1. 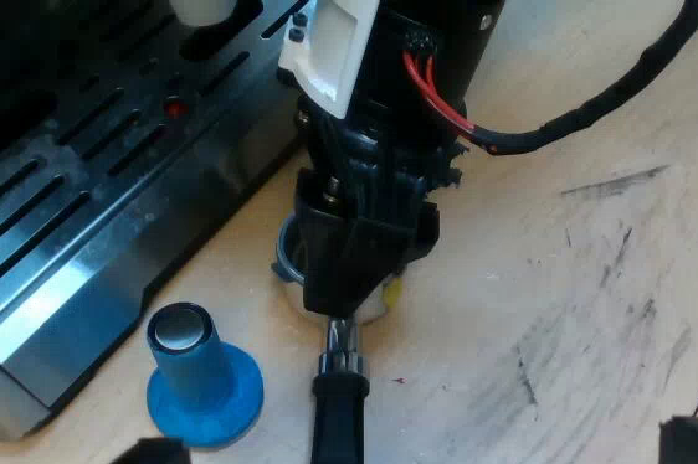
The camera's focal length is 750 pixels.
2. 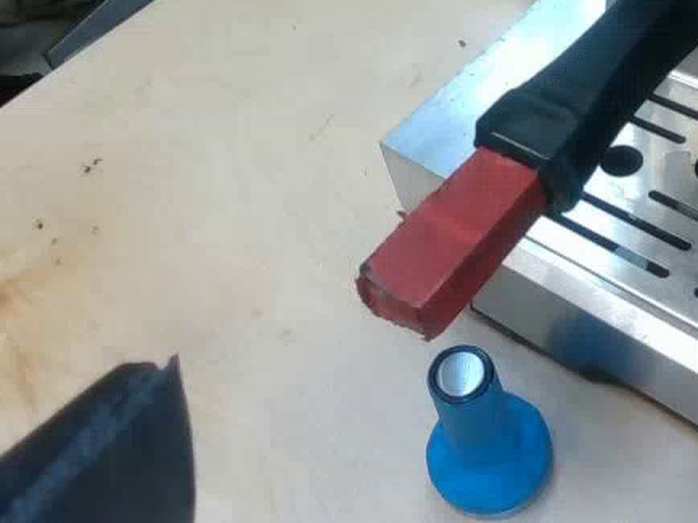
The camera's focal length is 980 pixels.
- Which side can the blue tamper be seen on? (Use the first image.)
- left
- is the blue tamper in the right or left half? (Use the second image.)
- right
